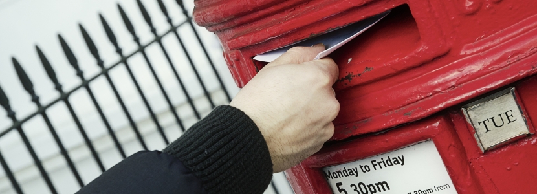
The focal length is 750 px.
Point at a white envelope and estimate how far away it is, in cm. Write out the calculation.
Position in the image: (327, 39)
Opposite edges: (253, 59), (391, 10)
Apparent size = √((391 − 253)² + (59 − 10)²) = 146 px
Physical size ≈ 18.1 cm
Distance from the camera = focal length × physical size ÷ apparent size = 750 × 18.1 ÷ 146 = 93.0 cm
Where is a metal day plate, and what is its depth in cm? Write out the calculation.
Position in the image: (496, 119)
Opposite edges: (468, 122), (525, 117)
Apparent size = √((525 − 468)² + (122 − 117)²) = 57 px
Physical size ≈ 6.5 cm
Distance from the camera = focal length × physical size ÷ apparent size = 750 × 6.5 ÷ 57 = 85.5 cm
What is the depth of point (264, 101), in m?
0.898
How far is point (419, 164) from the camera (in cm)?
91.1
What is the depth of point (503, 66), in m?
0.828
